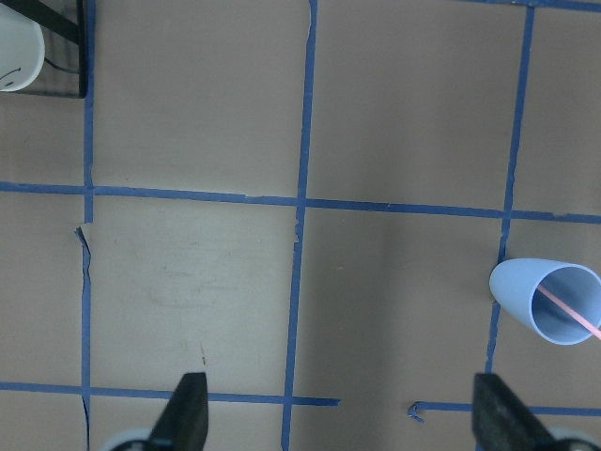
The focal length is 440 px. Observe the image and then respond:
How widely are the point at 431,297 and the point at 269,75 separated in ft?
1.042

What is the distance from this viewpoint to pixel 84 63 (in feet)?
1.558

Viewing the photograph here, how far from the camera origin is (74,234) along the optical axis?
498mm

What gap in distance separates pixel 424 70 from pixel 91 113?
0.376 metres

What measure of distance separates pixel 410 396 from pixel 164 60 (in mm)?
486

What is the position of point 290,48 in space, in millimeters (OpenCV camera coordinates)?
(-14, -198, 483)

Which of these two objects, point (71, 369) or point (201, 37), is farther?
point (71, 369)

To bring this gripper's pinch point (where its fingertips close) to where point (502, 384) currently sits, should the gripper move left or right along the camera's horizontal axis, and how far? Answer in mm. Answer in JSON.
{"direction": "right", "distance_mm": 49}

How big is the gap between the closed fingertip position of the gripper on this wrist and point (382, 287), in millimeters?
365

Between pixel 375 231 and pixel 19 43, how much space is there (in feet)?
1.341

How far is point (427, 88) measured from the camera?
0.492 m

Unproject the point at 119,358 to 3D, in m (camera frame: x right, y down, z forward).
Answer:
(-0.217, 0.155, 0.516)

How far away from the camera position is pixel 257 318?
0.515m

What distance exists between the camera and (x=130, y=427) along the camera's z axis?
1.725 ft

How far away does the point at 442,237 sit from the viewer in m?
0.511

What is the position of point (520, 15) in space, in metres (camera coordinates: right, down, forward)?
(0.244, -0.237, 0.486)

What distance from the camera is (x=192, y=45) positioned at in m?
0.479

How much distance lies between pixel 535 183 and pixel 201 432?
1.615ft

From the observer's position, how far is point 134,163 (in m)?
0.492

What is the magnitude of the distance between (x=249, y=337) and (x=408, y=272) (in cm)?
20.4

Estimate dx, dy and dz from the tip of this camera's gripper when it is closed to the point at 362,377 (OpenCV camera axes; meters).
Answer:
(0.060, 0.124, 0.366)

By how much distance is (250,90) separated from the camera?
1.596ft

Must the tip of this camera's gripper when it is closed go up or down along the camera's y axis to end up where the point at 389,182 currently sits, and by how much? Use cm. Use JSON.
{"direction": "up", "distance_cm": 10.9}
